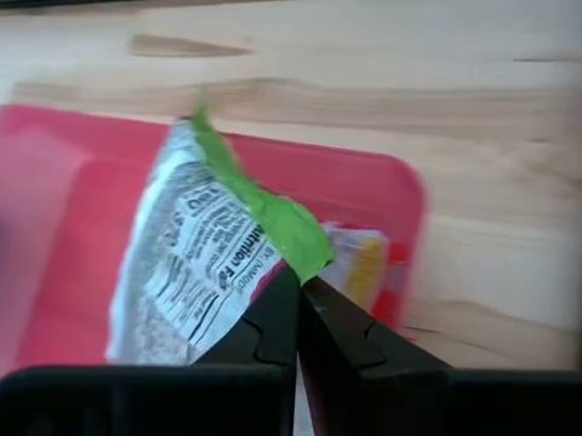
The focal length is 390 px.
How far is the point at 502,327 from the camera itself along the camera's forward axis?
0.626 feet

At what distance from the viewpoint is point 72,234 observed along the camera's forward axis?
0.896 ft

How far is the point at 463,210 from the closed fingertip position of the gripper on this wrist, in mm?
131

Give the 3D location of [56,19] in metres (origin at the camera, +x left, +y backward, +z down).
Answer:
(0.203, -0.326, -0.172)

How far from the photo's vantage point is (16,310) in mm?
261

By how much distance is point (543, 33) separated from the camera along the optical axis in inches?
8.39

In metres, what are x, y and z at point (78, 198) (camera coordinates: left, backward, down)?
(0.157, -0.278, -0.015)

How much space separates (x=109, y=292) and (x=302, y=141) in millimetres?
161

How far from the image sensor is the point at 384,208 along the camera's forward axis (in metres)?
0.22

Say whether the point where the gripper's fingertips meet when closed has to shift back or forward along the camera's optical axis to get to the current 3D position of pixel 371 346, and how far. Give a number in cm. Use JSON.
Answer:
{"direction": "back", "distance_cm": 4.4}

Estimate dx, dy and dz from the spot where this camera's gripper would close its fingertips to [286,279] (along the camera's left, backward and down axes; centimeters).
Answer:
(0.4, 1.3, -0.4)

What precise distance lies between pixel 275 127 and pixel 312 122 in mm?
23

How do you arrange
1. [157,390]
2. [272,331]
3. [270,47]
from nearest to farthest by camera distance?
[157,390] → [272,331] → [270,47]

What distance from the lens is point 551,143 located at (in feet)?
0.66

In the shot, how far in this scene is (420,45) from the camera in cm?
23.1

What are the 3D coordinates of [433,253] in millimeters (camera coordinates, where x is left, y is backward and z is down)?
(-72, -206, 18)

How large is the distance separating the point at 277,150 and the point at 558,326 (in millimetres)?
167

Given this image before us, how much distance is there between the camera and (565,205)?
194 millimetres

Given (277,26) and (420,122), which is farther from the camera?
(277,26)

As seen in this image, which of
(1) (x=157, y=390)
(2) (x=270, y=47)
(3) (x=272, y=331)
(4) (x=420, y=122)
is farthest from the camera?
(2) (x=270, y=47)

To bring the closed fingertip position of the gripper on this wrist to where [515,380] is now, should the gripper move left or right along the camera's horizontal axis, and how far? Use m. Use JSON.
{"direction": "right", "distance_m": 0.018}

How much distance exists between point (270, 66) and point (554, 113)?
15.9 cm

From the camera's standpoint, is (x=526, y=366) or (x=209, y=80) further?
(x=209, y=80)

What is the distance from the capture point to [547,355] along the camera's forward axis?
184 mm

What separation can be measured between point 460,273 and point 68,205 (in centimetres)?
26.3

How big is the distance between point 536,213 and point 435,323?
71 mm
